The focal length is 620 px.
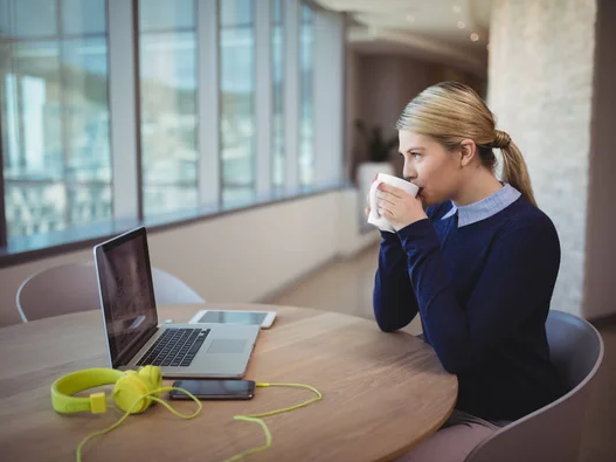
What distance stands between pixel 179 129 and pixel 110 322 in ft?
15.9

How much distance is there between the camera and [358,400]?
1239 millimetres

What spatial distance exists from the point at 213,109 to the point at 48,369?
3.95 meters

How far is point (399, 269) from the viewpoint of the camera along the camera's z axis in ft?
5.52

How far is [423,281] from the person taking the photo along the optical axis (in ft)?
4.62

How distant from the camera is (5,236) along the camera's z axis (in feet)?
8.81

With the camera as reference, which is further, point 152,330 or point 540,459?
point 152,330

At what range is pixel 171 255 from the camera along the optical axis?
385 centimetres

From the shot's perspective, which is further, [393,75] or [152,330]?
[393,75]

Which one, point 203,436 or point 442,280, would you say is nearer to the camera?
point 203,436

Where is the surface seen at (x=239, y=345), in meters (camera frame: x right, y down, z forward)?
(-0.17, 0.28, 1.54)

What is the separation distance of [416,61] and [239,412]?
1327 cm

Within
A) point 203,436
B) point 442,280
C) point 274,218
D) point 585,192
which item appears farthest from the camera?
point 274,218

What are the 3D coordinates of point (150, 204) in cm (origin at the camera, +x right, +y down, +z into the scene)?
(-152, -26, 599)

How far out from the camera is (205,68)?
5.05m

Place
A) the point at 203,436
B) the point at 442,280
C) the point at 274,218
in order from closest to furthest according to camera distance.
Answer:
1. the point at 203,436
2. the point at 442,280
3. the point at 274,218

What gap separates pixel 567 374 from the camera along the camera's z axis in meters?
1.57

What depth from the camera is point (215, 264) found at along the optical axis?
177 inches

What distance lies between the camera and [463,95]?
1.54 meters

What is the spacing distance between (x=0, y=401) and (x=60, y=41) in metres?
4.57

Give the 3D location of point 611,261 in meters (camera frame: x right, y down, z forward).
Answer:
(2.31, 0.23, 4.75)

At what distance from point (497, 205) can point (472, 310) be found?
1.01ft

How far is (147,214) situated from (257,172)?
2.42 metres
